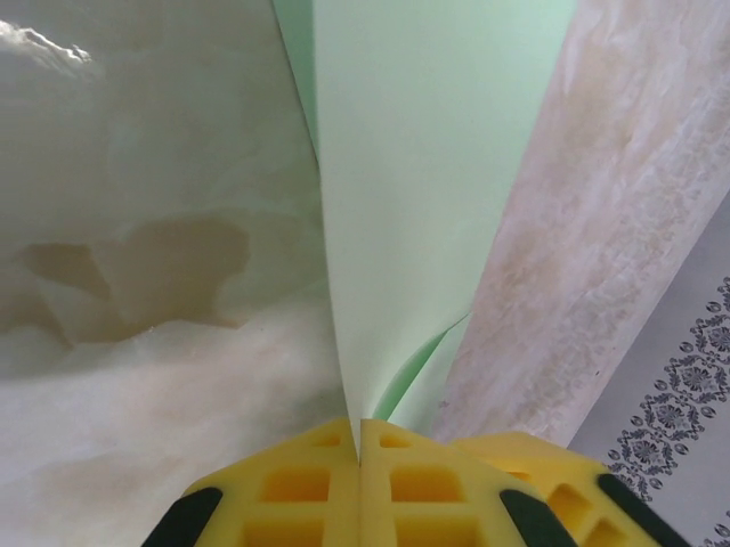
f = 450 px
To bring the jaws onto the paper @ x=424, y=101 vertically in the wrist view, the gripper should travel 62 mm up.
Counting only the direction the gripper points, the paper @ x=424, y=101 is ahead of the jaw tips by 52 mm.
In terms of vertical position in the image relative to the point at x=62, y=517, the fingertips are further up.
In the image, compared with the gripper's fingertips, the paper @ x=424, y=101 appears higher.
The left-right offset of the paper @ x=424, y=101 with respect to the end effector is 16 mm right.
